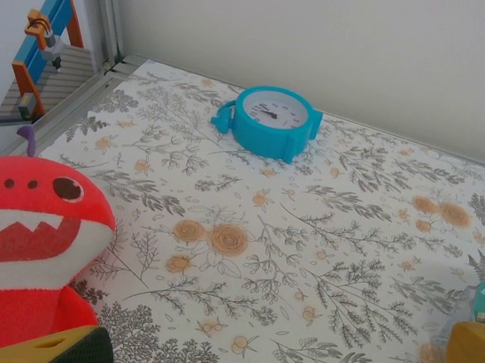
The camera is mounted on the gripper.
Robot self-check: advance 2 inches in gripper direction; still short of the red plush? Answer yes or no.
yes

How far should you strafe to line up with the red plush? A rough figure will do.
6 inches to the left

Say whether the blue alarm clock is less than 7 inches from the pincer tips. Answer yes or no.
no

